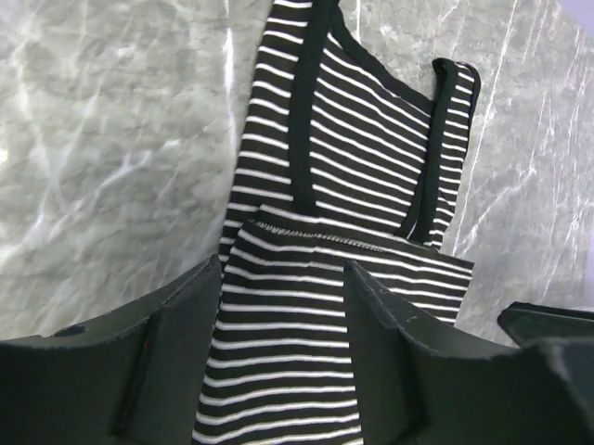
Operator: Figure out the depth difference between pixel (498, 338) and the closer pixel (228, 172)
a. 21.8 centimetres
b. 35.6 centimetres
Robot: a.
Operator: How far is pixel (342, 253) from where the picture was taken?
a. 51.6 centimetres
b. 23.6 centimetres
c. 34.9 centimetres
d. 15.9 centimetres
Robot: b.
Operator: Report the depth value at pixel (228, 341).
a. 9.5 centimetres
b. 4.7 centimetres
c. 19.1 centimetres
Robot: c.
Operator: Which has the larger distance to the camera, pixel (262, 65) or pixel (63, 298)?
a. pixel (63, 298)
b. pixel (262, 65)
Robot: b.
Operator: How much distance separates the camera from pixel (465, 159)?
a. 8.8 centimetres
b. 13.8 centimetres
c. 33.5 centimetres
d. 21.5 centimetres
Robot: c.
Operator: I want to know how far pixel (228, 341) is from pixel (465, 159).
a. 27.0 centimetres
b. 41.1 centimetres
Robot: a.
